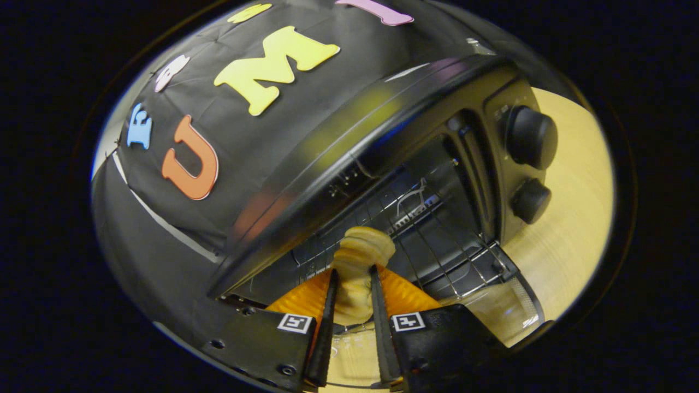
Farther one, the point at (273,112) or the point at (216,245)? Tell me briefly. That's the point at (216,245).
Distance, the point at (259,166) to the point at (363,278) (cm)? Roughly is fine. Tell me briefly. It's about 49 centimetres.
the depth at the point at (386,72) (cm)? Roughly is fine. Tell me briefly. The depth is 38 centimetres.
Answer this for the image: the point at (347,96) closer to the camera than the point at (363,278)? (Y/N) N
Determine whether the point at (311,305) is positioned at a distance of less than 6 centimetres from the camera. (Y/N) N
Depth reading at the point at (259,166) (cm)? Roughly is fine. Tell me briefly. I'd estimate 47 centimetres.
